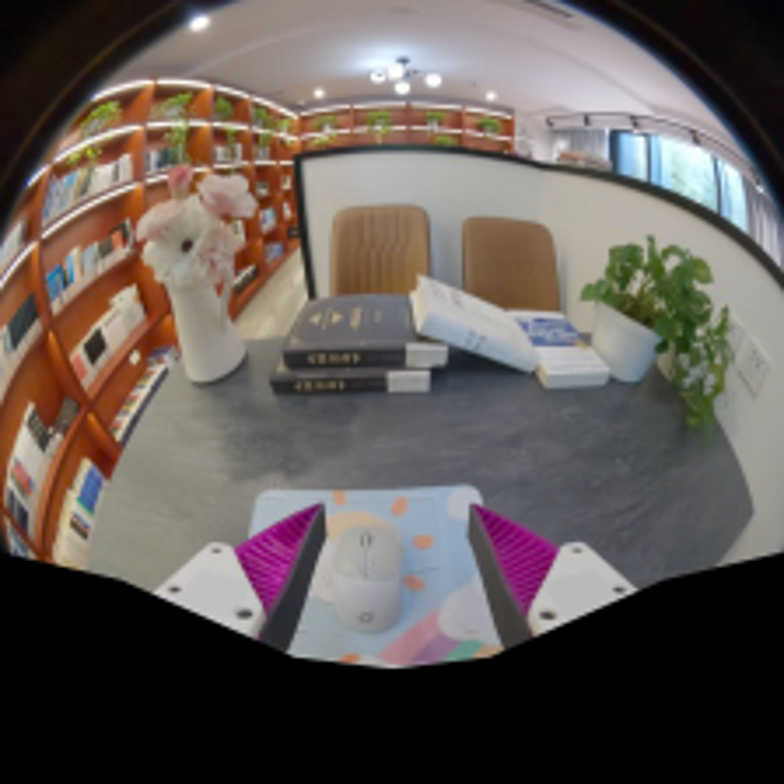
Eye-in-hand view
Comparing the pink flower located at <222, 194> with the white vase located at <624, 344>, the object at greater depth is the white vase.
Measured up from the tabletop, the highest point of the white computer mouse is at 3.3 cm.
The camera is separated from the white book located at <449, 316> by 41.3 cm.
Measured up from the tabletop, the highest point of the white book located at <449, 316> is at 11.0 cm.
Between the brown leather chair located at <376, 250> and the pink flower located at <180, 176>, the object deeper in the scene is the brown leather chair.
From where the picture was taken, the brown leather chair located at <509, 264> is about 98.2 cm away.
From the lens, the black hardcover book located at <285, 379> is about 43.0 cm away.
